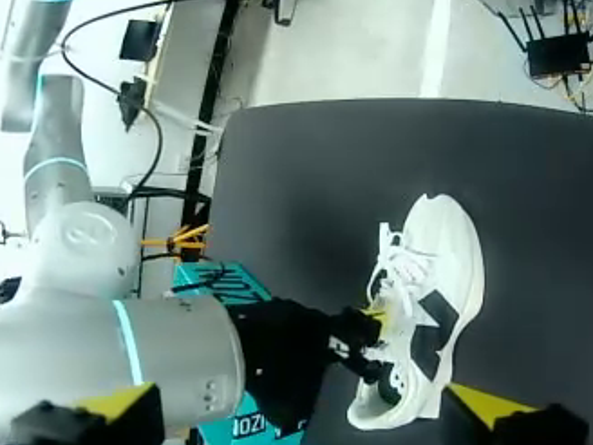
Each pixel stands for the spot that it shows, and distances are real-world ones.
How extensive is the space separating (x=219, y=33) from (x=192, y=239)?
193.1 centimetres

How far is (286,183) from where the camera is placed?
30.73 inches

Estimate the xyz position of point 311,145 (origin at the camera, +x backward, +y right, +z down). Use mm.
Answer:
(-718, 29, -147)

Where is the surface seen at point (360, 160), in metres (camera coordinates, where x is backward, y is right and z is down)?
(-0.602, 0.103, -0.101)

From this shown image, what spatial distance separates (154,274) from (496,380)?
10.779 feet

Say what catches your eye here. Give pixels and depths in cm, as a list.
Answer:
- table shoe (429, 306): 39.0 cm

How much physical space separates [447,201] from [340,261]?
0.826 ft

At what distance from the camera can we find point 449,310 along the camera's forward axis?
38.9cm

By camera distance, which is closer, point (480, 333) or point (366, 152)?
point (480, 333)

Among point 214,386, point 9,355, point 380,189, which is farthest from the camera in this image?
point 380,189

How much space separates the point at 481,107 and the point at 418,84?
1.146 m

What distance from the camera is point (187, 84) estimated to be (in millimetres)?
3178

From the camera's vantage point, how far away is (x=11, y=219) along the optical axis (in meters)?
2.496

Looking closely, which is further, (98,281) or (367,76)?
(367,76)

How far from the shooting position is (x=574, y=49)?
2.576 feet

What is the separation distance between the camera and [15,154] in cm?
240.9

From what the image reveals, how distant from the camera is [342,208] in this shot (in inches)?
24.71

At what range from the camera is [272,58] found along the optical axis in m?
2.525
